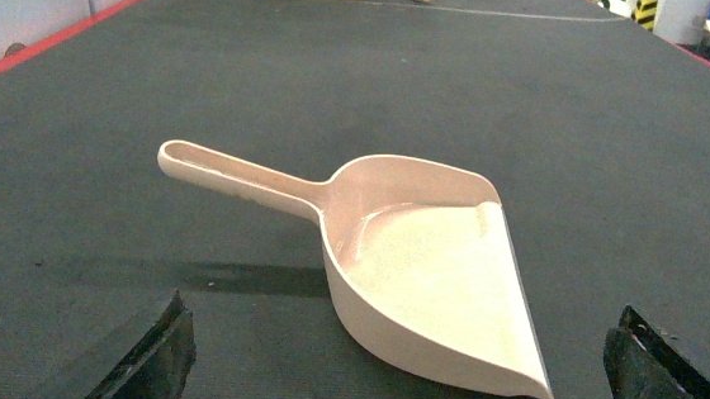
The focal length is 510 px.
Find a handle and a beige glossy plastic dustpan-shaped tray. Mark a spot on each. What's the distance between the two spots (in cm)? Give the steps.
Handle: pixel (190, 162), depth: about 38.8 cm
Beige glossy plastic dustpan-shaped tray: pixel (424, 280), depth: about 41.6 cm
Gap across the image: about 20.4 cm
Depth gap = 41.6 - 38.8 = 2.8 cm
Total distance = sqrt(gap across the image^2 + depth gap^2) = sqrt(20.4^2 + 2.8^2) = 20.6 cm
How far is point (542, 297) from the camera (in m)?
0.411
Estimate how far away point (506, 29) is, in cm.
122.4
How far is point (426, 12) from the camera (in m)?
1.341
